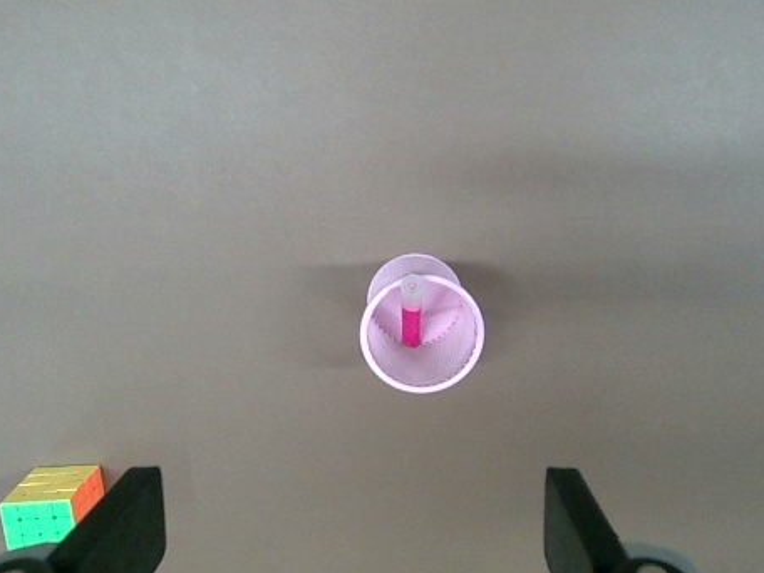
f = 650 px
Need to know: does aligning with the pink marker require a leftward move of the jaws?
no

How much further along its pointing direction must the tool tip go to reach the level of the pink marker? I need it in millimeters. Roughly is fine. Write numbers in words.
two hundred ninety-two millimetres

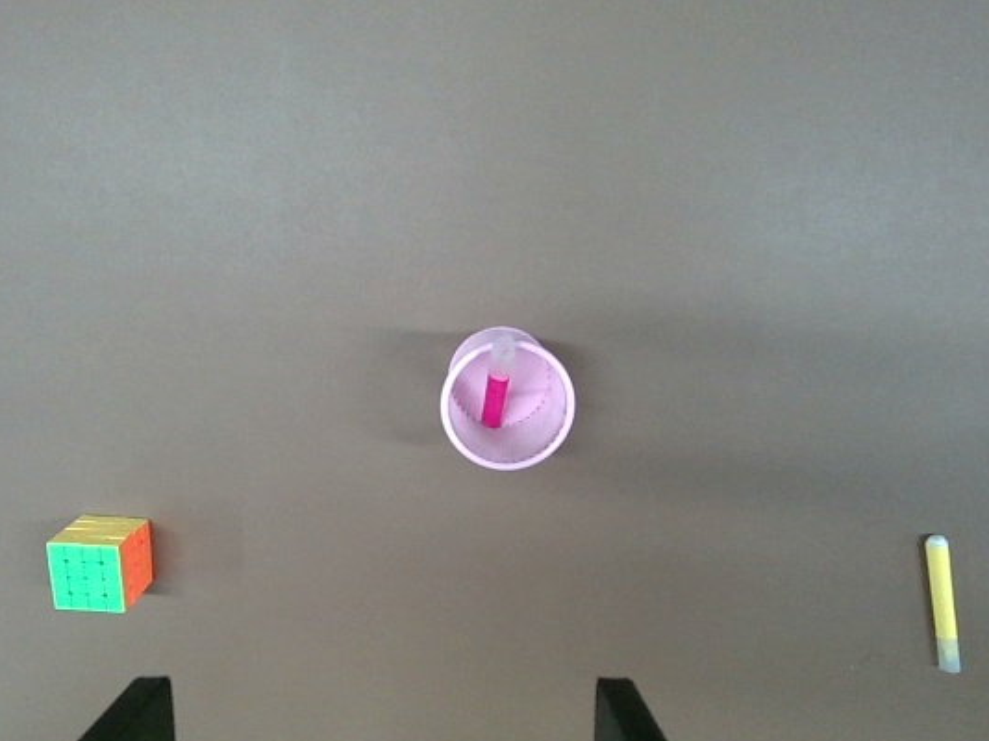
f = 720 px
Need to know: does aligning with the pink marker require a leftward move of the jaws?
no

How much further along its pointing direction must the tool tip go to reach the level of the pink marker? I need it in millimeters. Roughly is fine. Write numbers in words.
three hundred four millimetres

